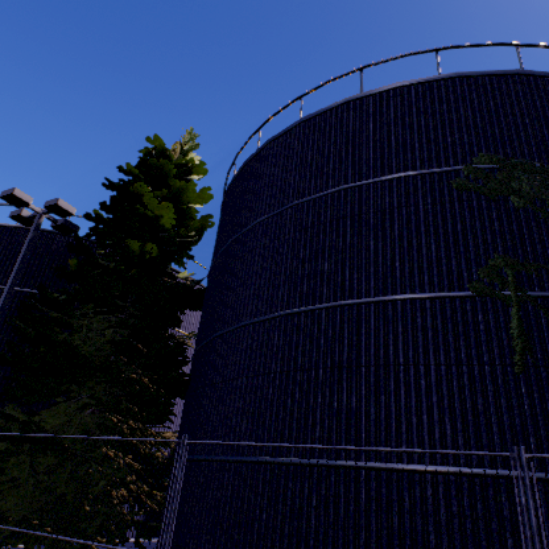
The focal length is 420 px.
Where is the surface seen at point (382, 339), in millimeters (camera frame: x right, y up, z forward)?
(2137, -1280, 8226)

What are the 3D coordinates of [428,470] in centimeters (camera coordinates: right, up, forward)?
(255, -322, 690)

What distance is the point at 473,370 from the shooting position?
736 centimetres

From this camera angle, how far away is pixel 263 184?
12.7 m

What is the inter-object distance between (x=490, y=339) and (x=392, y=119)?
6079 millimetres

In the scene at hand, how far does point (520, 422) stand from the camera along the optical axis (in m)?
6.80

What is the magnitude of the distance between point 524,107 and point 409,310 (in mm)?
5978

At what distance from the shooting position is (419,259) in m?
8.60

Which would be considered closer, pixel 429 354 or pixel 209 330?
pixel 429 354

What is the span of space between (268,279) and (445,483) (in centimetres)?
594

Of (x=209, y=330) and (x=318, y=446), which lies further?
(x=209, y=330)

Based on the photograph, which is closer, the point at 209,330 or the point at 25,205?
the point at 209,330

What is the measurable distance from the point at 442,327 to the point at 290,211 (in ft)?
16.7

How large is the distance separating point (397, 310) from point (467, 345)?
1435 millimetres

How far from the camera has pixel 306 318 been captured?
30.8 feet

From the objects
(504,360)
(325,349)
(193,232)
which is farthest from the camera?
(193,232)

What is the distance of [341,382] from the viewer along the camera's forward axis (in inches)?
325

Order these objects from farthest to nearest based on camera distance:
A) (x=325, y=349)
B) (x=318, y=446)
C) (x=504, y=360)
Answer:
1. (x=325, y=349)
2. (x=504, y=360)
3. (x=318, y=446)

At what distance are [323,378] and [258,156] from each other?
26.7 ft

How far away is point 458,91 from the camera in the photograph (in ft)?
33.5

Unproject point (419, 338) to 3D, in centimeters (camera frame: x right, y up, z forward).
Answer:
(277, -121, 791)

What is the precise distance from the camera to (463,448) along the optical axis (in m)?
6.90

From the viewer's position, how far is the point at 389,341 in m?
8.14
